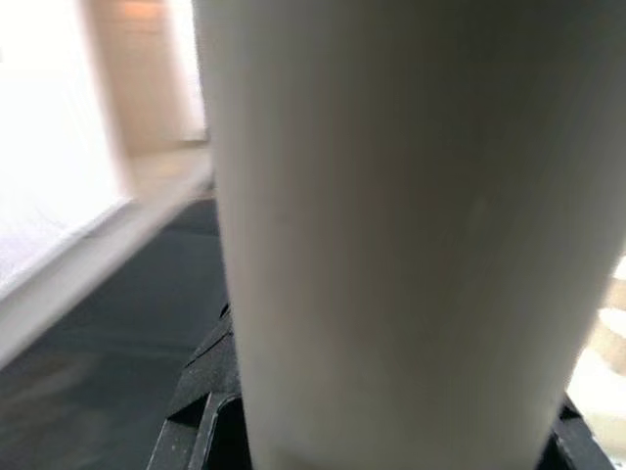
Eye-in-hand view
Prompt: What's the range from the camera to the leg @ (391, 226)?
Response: approximately 43 mm

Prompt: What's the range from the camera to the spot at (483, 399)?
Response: approximately 51 mm

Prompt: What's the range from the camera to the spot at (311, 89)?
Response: approximately 41 mm

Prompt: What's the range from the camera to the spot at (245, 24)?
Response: approximately 40 mm

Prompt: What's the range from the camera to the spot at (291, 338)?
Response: approximately 51 mm

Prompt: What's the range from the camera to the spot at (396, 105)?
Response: approximately 40 mm

